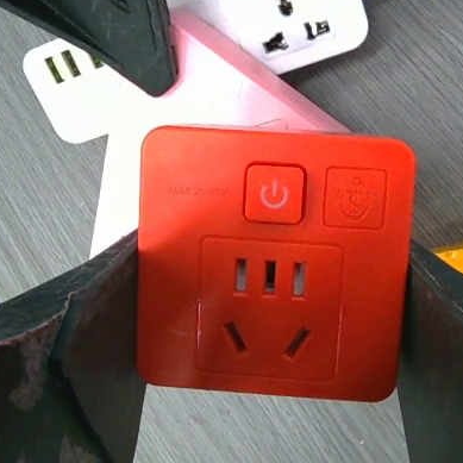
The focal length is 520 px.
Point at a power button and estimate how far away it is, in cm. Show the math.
Location: (275, 182)
Opposite edges: (273, 223), (276, 166)
Size in pixels = √((276 − 273)² + (223 − 166)²) = 57 px
True size ≈ 1.2 cm
Distance = focal length × true size / size in pixels = 520 × 1.2 / 57 = 10.9 cm
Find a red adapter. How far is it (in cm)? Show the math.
Location: (275, 227)
Opposite edges: (138, 253), (406, 271)
Size in pixels = √((406 − 138)² + (271 − 253)²) = 269 px
True size ≈ 5.7 cm
Distance = focal length × true size / size in pixels = 520 × 5.7 / 269 = 11.0 cm
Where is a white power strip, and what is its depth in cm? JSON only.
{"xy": [282, 4], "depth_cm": 21.8}
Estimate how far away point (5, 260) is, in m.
0.295
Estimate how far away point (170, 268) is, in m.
0.111
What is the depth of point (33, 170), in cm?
29.3
